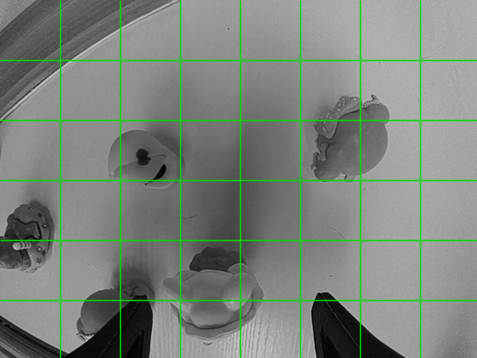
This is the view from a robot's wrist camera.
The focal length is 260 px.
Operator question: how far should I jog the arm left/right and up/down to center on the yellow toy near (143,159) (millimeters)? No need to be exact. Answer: Left: 48 mm and up: 38 mm.
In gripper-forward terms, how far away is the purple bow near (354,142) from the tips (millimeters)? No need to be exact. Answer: 57 mm.
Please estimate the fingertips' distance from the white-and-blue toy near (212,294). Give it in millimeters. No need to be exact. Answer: 19 mm.
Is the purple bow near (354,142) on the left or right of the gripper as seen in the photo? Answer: Right.
